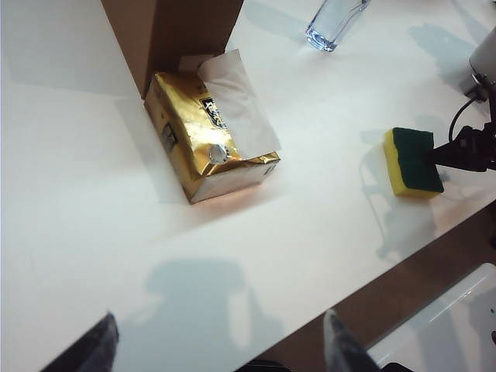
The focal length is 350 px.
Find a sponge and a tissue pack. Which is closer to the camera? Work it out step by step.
Sponge: pixel (414, 177), depth ≈ 50.9 cm
Tissue pack: pixel (211, 168), depth ≈ 34.5 cm
Compare the depths: 34.5 < 50.9
Answer: tissue pack
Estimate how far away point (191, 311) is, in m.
0.332
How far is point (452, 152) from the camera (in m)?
0.487
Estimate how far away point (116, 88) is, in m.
0.413
